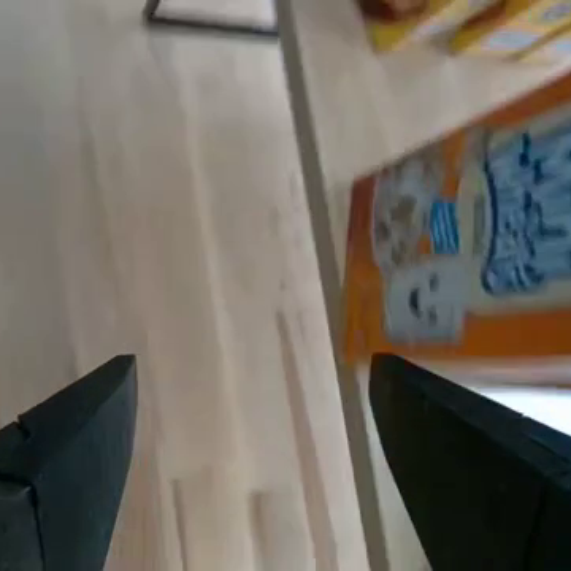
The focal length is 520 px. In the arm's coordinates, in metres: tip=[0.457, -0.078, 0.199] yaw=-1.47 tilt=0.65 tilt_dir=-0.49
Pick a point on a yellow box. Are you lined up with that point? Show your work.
Yellow box: pixel (559, 48)
Spot straight below the gripper: (90, 372)
Error right in the picture ≈ 0.189 m
Error up in the picture ≈ 0.155 m
Picture right, in the arm's axes = (cos(yaw), sin(yaw)) = (cos(-1.47), sin(-1.47)) = (0.101, -0.995)
Picture up, in the arm's axes = (-sin(yaw), cos(yaw)) = (0.995, 0.101)
Move = error right · picture right + error up · picture up = 0.189 · (0.101, -0.995) + 0.155 · (0.995, 0.101) = (0.173, -0.172) m
Goal = tip + move = (0.457, -0.078) + (0.173, -0.172) = (0.630, -0.250) m
Length of the move = √(0.173² + (-0.172)²) = 0.244 m
Lined up (within 0.02 m)? 0.244 ≥ 0.02, so no
